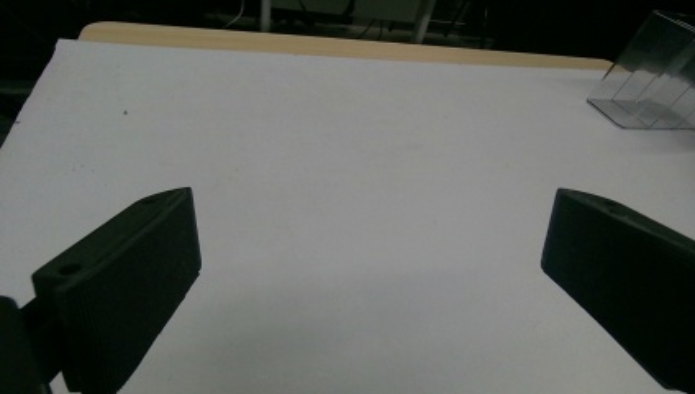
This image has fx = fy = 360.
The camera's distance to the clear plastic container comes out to three hundred seventy-six millimetres.
